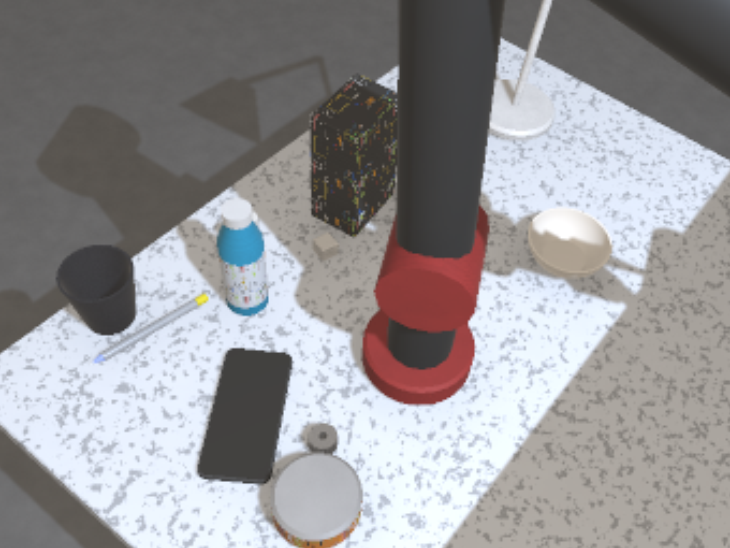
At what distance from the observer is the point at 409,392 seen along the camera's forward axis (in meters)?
0.820

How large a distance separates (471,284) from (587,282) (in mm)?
314

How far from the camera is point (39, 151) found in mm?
2055

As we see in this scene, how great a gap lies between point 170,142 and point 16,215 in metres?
0.405

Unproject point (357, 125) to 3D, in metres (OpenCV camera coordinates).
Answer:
(-0.007, -0.159, 0.867)

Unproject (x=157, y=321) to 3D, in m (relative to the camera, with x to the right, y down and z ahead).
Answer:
(-0.221, 0.051, 0.885)

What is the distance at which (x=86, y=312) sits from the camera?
838 mm

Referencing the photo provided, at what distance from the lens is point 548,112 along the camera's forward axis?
3.654 feet

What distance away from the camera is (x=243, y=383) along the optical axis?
844mm

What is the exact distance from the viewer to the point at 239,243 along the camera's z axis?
815 millimetres

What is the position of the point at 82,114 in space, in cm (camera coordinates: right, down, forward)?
(-72.6, -41.0, 214.2)

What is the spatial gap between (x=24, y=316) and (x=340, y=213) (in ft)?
3.480

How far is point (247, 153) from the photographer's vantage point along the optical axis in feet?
6.840

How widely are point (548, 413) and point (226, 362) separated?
34.5 centimetres

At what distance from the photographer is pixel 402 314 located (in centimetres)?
73.5

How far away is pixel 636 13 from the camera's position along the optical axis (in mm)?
428
